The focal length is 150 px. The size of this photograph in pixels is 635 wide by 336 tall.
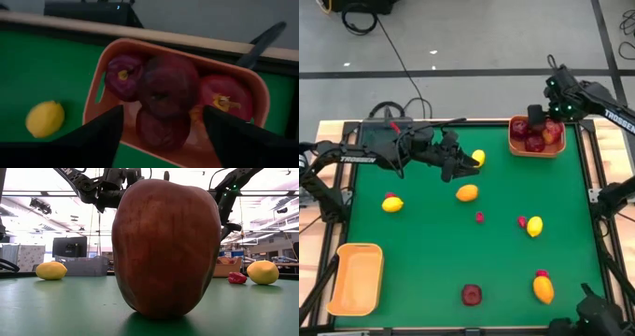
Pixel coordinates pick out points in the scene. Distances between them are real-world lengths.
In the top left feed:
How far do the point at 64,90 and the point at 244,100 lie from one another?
1.004 feet

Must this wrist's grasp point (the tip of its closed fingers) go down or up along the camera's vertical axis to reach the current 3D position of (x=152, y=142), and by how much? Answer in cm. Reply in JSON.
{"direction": "down", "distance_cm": 5.2}

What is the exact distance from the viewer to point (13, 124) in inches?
12.84

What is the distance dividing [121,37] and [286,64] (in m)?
0.26

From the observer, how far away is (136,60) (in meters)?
0.19

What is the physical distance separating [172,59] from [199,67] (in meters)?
0.05

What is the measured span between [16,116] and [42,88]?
0.296ft

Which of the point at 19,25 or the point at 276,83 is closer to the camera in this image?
the point at 276,83

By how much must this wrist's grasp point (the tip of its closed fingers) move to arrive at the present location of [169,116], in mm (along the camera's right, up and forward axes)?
(8, -14, 49)

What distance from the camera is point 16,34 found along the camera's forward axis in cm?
33.6

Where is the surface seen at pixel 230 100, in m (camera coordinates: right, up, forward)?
(0.088, -0.017, 0.167)

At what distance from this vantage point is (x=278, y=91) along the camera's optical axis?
8.94 inches

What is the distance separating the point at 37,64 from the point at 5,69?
0.09 meters

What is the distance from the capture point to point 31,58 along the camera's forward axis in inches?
12.77

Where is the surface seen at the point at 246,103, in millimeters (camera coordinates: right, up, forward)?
(106, -20, 167)

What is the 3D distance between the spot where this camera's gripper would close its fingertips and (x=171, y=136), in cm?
8.2

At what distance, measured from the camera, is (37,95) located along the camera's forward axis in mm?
316

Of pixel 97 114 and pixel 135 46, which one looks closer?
pixel 135 46

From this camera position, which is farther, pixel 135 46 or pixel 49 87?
pixel 49 87

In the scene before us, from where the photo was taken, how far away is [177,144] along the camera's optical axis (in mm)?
183

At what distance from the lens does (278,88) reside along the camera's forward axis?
227 millimetres

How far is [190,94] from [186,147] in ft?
0.35

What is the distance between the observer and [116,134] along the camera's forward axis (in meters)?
0.09

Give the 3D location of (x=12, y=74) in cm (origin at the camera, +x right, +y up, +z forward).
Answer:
(-30.5, 2.3, 33.3)

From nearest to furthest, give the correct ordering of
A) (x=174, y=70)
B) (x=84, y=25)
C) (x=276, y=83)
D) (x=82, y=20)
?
1. (x=174, y=70)
2. (x=276, y=83)
3. (x=84, y=25)
4. (x=82, y=20)

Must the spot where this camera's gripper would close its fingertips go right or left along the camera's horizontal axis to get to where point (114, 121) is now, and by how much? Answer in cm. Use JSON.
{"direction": "left", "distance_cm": 3.1}

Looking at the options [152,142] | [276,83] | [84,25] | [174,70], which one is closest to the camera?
[174,70]
